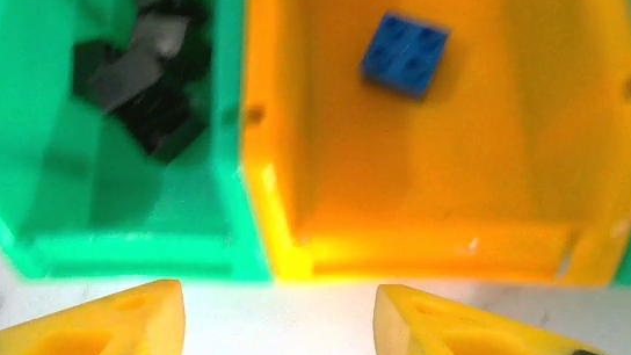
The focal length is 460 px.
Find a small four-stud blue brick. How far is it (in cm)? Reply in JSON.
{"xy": [405, 51], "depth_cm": 20.7}
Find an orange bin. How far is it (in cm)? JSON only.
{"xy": [510, 175], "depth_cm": 20.0}
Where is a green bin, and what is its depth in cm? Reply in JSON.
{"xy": [51, 173], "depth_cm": 21.7}
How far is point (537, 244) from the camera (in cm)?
15.4
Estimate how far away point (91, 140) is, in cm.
24.6
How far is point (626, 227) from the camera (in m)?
0.141
